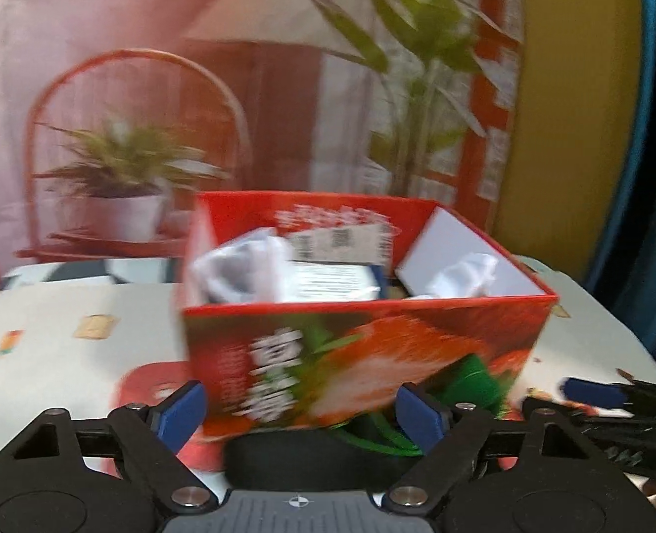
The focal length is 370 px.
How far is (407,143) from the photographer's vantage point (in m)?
0.62

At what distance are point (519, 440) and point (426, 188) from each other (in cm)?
63.6

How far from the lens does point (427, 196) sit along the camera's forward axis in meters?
0.68

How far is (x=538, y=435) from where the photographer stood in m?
0.07

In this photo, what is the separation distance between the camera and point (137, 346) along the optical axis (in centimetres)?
34.7

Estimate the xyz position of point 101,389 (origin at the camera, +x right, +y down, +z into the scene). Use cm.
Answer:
(-21.4, 11.3, 28.7)

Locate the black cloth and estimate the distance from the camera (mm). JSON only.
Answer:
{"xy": [306, 461], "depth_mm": 242}

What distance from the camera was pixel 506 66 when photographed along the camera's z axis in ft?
1.88

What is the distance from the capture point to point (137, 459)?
6.3 cm

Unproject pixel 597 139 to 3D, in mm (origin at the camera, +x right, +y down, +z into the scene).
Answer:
(562, -276, 581)

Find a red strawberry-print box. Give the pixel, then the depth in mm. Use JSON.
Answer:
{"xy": [356, 357], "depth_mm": 243}

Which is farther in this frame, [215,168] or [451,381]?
[215,168]

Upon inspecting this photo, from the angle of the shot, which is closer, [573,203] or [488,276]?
[488,276]

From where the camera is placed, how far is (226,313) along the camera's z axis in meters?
0.20

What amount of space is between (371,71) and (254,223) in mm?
347

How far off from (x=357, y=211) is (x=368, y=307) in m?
0.22

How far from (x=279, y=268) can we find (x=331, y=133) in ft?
1.30

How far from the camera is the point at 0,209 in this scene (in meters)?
0.48

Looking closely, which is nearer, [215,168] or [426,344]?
[426,344]
